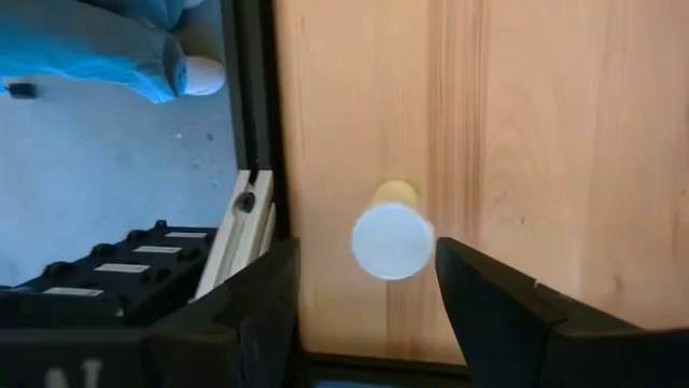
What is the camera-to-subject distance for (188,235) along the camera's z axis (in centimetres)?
35.9

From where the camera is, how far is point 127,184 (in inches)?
43.91

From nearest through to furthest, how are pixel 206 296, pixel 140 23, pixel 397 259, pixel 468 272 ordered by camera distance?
pixel 206 296
pixel 468 272
pixel 397 259
pixel 140 23

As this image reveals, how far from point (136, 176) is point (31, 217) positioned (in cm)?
47.8

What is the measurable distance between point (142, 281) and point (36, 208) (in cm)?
132.6

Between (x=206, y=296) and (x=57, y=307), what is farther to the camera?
(x=57, y=307)

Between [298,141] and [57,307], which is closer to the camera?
[298,141]

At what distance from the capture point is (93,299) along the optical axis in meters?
0.23

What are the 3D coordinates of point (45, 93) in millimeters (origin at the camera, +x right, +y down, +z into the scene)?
(-955, -316, 1104)

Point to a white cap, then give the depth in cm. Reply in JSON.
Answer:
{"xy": [392, 239], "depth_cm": 11.2}

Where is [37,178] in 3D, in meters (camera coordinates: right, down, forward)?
(-1.050, -0.047, 1.180)

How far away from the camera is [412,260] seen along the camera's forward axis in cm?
11.1

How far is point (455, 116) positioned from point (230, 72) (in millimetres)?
113

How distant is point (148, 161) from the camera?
42.65 inches

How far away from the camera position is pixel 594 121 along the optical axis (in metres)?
0.15

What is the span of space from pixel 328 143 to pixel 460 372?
0.14 metres

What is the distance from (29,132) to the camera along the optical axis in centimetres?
114.8

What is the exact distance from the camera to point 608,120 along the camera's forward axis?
0.15m
